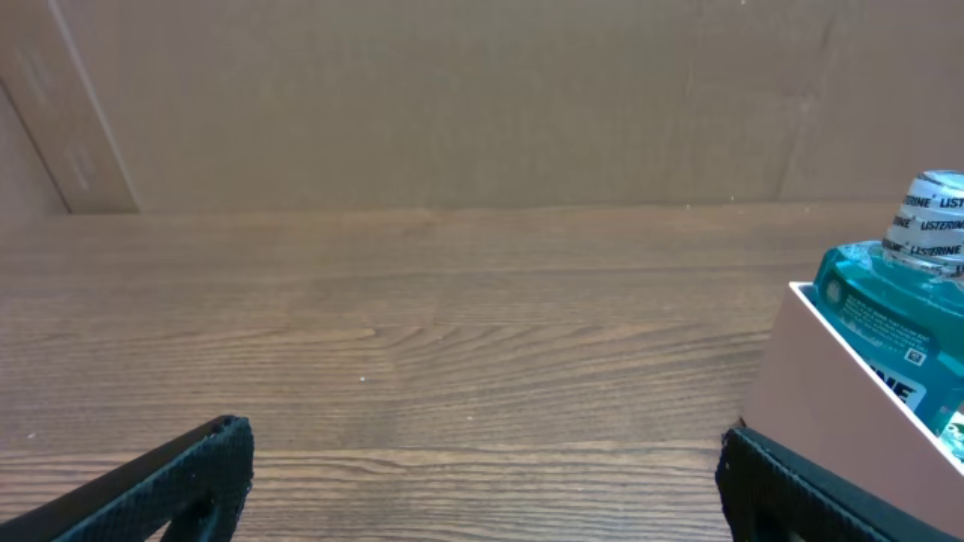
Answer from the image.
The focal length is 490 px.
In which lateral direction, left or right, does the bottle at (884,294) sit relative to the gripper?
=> Right.
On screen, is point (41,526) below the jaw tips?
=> Yes.
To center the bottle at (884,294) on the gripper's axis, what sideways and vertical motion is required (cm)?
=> Right 17.1 centimeters, down 2.7 centimeters.
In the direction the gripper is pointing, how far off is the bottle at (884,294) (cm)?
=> Approx. 11.0 centimeters.
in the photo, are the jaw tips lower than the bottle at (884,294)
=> Yes.
